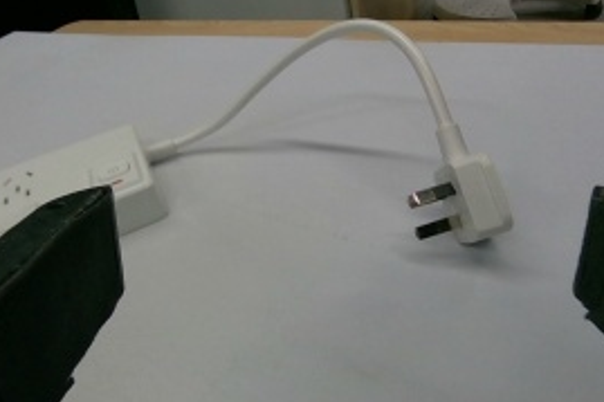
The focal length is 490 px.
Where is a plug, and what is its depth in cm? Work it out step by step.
Location: (470, 192)
Edges: (412, 206), (495, 172)
Size in the image = √((495 − 412)² + (206 − 172)²) = 90 px
True size ≈ 3.9 cm
Depth = focal length × true size / size in the image = 490 × 3.9 / 90 = 21.2 cm
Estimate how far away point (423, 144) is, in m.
0.299
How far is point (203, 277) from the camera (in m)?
0.242
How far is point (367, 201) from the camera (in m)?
0.267
